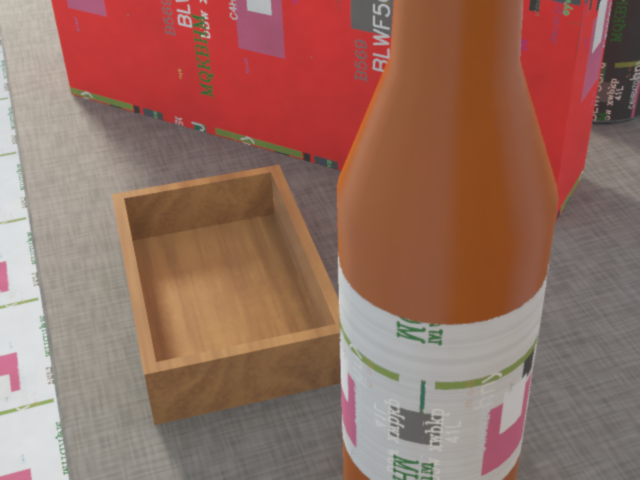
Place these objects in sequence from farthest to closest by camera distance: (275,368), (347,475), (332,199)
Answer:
(332,199) > (275,368) > (347,475)

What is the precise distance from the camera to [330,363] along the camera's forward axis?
1.261ft

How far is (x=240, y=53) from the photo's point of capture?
504 millimetres

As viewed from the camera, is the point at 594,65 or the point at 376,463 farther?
the point at 594,65

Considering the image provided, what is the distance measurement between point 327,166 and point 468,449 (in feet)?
0.850

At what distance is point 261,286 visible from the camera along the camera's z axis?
1.438ft

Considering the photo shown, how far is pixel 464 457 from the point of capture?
0.938 feet

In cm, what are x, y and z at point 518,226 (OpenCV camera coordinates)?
(5.0, -0.3, 23.9)

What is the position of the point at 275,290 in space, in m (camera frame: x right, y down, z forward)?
(-0.020, 0.023, 0.436)

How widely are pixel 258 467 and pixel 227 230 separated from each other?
146 millimetres

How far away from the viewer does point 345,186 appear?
0.835 ft

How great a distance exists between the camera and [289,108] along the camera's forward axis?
1.669ft

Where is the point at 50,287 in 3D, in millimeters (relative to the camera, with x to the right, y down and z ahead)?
(-126, 22, 447)

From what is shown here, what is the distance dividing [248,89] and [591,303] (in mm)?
213

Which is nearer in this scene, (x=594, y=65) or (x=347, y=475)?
(x=347, y=475)

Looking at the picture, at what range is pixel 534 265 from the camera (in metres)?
0.251

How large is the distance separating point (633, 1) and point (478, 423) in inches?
11.96

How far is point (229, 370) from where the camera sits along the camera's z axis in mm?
372

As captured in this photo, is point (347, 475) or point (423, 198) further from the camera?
point (347, 475)

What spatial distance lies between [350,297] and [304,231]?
16.2 cm

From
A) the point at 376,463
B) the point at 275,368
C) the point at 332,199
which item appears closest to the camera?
the point at 376,463

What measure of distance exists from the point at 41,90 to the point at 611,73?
0.342 metres

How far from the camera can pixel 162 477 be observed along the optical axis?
35.8 centimetres
